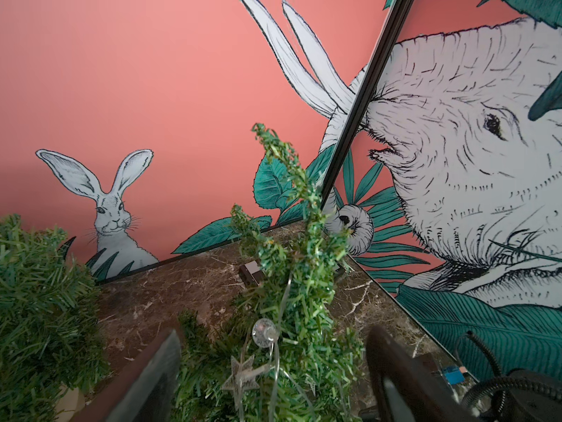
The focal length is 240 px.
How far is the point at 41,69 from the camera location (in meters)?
0.299

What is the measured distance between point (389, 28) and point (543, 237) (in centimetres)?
56.5

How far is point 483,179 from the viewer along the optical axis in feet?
1.808

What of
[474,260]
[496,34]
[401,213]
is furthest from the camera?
[401,213]

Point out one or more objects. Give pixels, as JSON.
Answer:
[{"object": "string light", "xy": [263, 331]}]

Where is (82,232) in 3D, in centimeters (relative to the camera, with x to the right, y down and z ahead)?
(-39.1, 4.0, 44.9)

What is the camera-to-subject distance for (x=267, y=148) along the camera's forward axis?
0.431 feet

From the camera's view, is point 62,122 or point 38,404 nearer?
point 38,404

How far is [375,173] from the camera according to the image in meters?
0.751

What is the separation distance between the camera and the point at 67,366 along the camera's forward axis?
24.6cm

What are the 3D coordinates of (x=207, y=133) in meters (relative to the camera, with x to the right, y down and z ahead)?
(-0.161, -0.159, 0.504)

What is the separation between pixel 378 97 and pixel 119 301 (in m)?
0.824

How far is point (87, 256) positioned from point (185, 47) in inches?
17.24

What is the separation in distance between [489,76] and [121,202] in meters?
0.805

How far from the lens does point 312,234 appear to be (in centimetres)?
13.4

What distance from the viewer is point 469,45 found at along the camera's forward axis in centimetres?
52.6

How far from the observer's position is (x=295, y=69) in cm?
55.1

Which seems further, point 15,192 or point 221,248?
point 221,248
